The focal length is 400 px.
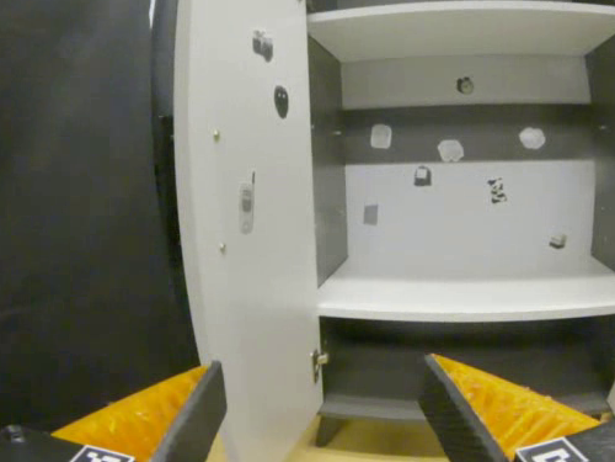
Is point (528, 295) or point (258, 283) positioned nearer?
point (258, 283)

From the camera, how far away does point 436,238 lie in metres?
0.680

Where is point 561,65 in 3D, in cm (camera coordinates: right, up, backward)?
(45.8, 32.5, -54.0)

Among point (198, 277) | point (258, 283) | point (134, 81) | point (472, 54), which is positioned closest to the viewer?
point (198, 277)

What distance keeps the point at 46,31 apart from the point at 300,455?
110.8cm

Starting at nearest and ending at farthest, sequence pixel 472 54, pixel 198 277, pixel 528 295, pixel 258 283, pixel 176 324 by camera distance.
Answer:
pixel 198 277, pixel 258 283, pixel 528 295, pixel 472 54, pixel 176 324

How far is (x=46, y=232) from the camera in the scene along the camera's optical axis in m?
0.759

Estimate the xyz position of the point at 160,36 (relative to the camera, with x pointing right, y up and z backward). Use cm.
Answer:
(-43.6, 62.3, -95.1)

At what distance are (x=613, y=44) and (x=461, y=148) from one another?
0.338 m

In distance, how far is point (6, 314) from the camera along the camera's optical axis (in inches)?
26.53

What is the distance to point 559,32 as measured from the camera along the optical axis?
16.53 inches

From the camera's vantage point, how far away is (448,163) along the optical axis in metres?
0.645

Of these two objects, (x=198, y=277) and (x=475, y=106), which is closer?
(x=198, y=277)

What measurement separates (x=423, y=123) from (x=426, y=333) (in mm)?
440

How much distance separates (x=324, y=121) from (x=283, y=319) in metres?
0.338

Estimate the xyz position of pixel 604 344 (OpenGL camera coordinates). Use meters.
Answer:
(0.460, -0.220, -0.467)

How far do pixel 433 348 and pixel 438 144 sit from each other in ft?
1.389

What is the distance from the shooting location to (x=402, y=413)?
50.4cm

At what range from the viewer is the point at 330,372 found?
630 millimetres

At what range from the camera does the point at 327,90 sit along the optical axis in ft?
1.915

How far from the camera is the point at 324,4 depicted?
0.513 meters

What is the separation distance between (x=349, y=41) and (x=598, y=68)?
427 mm

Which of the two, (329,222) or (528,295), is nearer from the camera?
(528,295)
